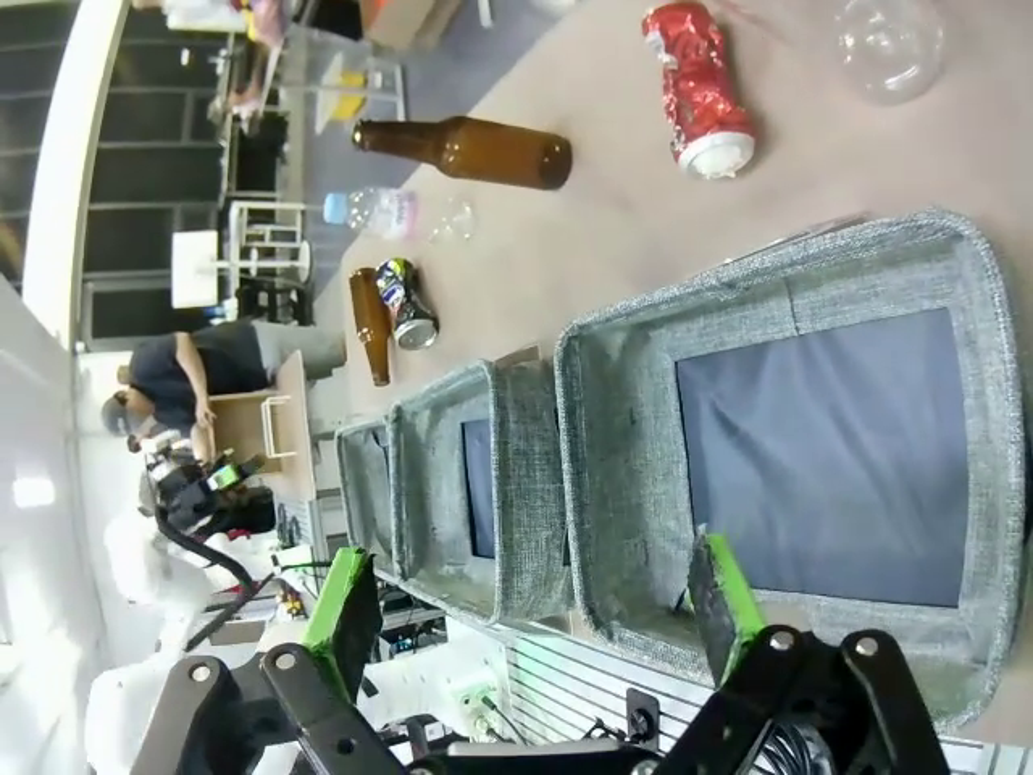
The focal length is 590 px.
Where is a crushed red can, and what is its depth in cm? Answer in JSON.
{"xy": [715, 133], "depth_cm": 31.9}
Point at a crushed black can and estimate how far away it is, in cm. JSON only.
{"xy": [414, 323], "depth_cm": 74.8}
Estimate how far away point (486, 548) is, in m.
0.671
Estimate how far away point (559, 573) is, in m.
0.454
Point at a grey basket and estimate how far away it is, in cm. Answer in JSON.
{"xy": [877, 270], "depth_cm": 26.8}
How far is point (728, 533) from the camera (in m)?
0.375
